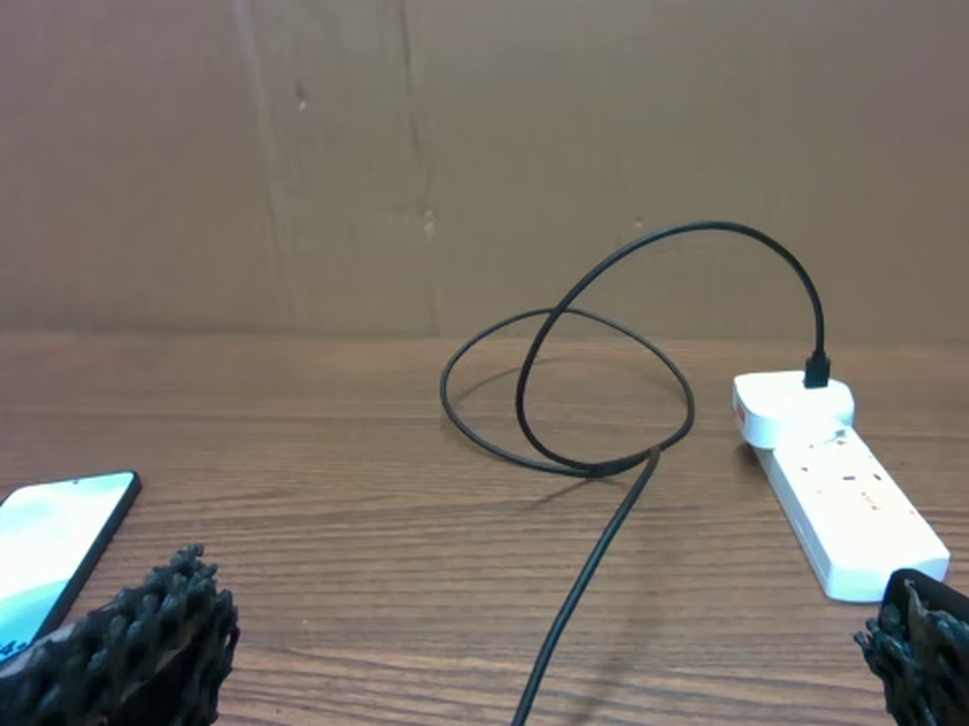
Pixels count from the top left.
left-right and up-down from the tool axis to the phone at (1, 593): Left: 29.2 cm; down: 17.8 cm.
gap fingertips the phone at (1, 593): 38.7 cm.
